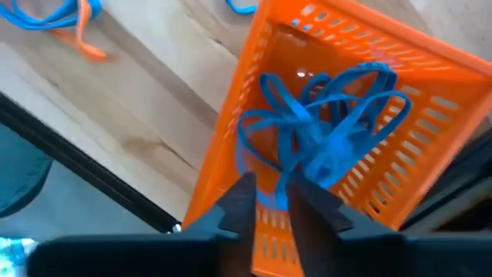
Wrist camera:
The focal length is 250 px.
The orange basket at (x=430, y=146) lies to the gripper's right.
Viewed through the wrist-mounted camera, the orange basket at (x=430, y=146) is displaced vertically from the gripper's boresight by 0.7 cm up.
The approach-axis offset between the TCP and the orange basket at (x=430, y=146) is 2.4 cm.
